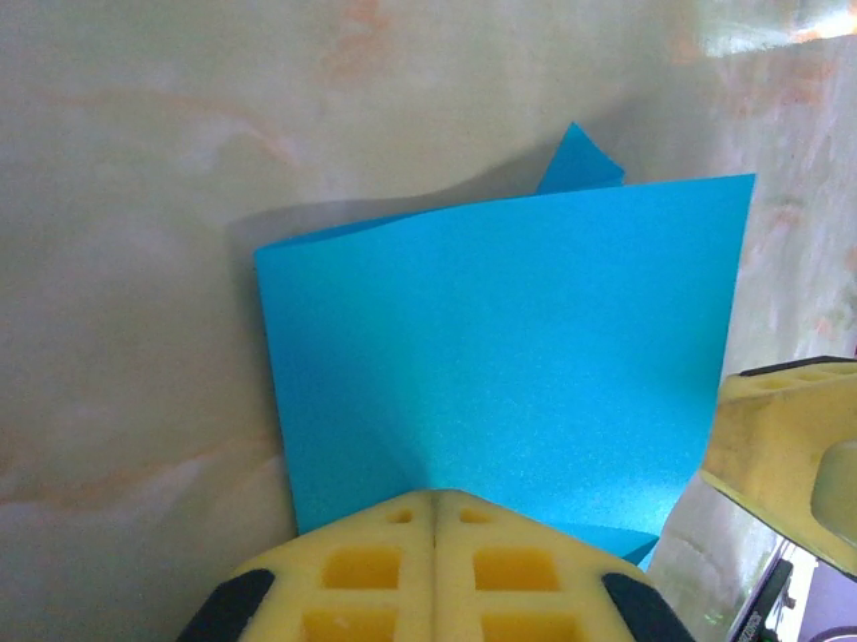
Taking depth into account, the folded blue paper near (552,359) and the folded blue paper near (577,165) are 39 mm apart.
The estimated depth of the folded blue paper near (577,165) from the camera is 105 mm.
